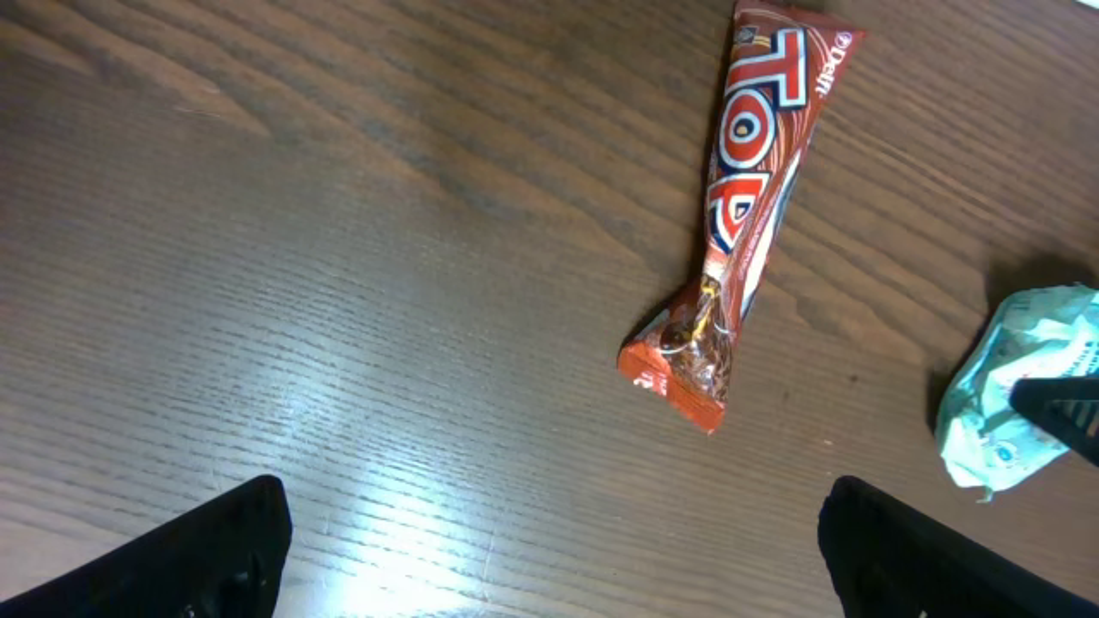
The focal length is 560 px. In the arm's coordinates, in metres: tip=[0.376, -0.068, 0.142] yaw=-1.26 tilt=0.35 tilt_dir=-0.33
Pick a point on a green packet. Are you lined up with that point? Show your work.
Green packet: pixel (1039, 342)
Spot straight below the gripper: (476, 327)
Offset right in the image ≈ 0.276 m
Offset up in the image ≈ -0.012 m
Image right, in the arm's axes = (cos(yaw), sin(yaw)) = (cos(-1.26), sin(-1.26)) = (0.306, -0.952)
Image up, in the arm's axes = (-sin(yaw), cos(yaw)) = (0.952, 0.306)
Move = offset right × image right + offset up × image up = 0.276 × (0.306, -0.952) + (-0.012) × (0.952, 0.306) = (0.073, -0.266) m
Target = tip + move = (0.376, -0.068) + (0.073, -0.266) = (0.449, -0.334) m
Length of the move = √(0.073² + (-0.266)²) = 0.276 m
Lined up (within 0.02 m)? 0.276 ≥ 0.02, so no
